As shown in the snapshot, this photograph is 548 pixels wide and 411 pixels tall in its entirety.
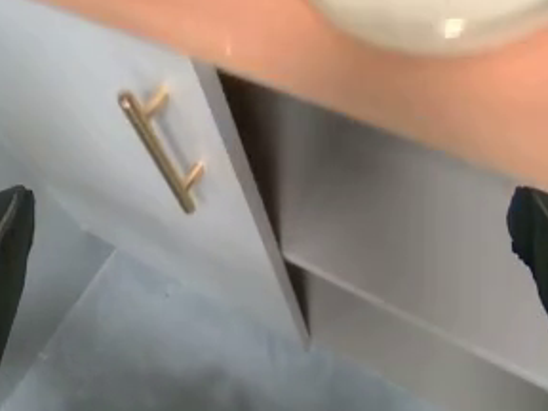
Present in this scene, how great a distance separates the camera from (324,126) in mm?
675

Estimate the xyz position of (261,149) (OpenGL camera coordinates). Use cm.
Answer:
(-1.4, 5.9, -67.0)

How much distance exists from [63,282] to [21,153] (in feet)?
1.03

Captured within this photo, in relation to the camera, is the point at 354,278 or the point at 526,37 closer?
the point at 526,37

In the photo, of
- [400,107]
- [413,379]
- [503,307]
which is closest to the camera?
[400,107]

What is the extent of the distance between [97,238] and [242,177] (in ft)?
2.13

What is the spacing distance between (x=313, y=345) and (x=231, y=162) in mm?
474

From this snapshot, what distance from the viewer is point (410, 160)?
64.1 cm

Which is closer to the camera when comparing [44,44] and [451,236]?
[44,44]

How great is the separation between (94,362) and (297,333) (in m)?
0.42

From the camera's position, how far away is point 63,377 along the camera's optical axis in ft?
3.33

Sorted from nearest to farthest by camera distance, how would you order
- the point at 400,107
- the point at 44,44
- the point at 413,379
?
the point at 400,107 → the point at 44,44 → the point at 413,379

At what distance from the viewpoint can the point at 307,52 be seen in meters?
0.24

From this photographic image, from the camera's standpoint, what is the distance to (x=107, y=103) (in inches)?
17.47

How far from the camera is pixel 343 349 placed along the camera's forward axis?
2.740ft

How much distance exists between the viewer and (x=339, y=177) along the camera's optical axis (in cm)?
64.3

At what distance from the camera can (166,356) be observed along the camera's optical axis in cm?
100.0

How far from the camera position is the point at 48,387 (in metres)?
1.01

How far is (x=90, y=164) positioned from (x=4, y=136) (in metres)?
0.20

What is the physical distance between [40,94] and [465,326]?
1.363 ft

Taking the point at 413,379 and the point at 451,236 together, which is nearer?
the point at 451,236

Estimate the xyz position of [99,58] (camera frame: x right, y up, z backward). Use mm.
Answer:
(-108, 91, -384)

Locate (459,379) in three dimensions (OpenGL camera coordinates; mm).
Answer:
(230, -217, -792)
